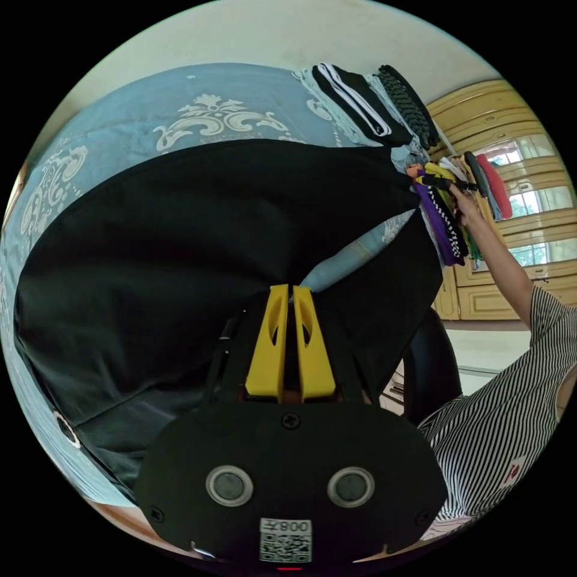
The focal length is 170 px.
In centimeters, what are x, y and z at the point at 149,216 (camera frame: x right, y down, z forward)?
(-20.6, -11.1, 18.0)

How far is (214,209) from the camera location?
223 mm

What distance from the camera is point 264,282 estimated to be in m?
0.250

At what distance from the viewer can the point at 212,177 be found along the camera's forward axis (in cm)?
22.3

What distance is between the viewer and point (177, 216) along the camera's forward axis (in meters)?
0.199

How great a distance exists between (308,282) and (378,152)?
0.609 metres

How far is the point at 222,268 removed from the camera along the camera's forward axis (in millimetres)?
224

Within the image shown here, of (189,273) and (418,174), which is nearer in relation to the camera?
(189,273)

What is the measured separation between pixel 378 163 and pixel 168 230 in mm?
652

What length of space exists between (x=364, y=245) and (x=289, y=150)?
10.98 inches

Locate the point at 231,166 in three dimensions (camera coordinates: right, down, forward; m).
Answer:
(-0.104, -0.224, 0.239)

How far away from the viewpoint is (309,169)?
31.2 cm

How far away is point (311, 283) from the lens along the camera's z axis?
0.294 metres

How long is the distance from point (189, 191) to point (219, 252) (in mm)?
116

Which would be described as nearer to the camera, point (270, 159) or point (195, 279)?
point (195, 279)

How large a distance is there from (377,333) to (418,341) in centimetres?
34.3

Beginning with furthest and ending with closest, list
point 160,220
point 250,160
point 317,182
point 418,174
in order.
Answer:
1. point 418,174
2. point 317,182
3. point 250,160
4. point 160,220

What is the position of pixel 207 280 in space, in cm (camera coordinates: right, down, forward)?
(-11.4, -1.6, 21.3)

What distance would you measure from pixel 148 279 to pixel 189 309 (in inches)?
2.77

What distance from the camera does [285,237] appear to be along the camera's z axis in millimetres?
269

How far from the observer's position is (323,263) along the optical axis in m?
0.311

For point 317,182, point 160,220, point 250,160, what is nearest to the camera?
point 160,220

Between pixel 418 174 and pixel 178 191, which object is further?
pixel 418 174
